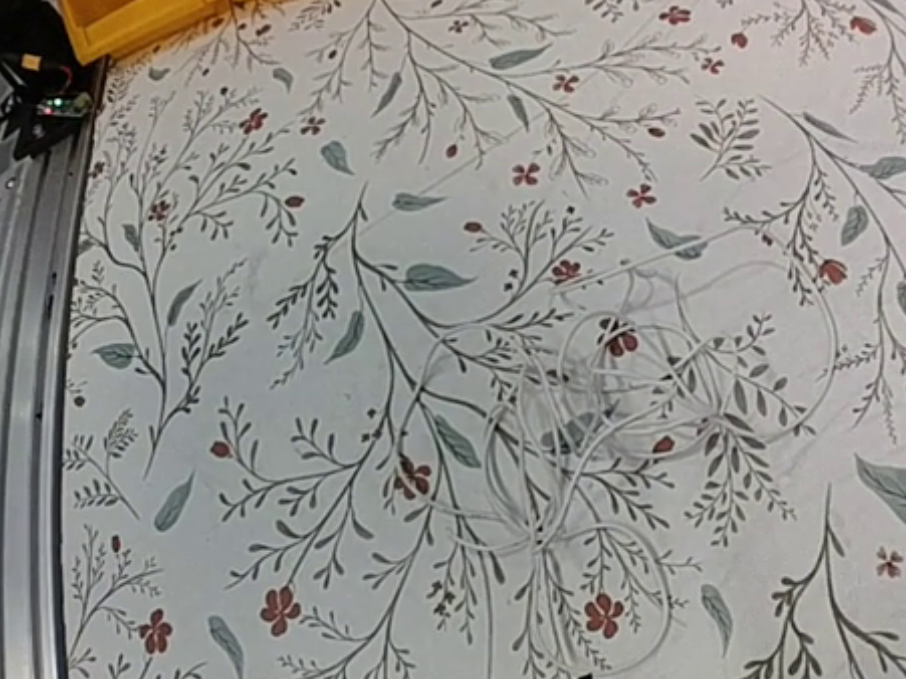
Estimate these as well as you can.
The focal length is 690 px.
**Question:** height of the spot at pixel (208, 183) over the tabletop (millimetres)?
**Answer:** 0 mm

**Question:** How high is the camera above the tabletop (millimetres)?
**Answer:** 238 mm

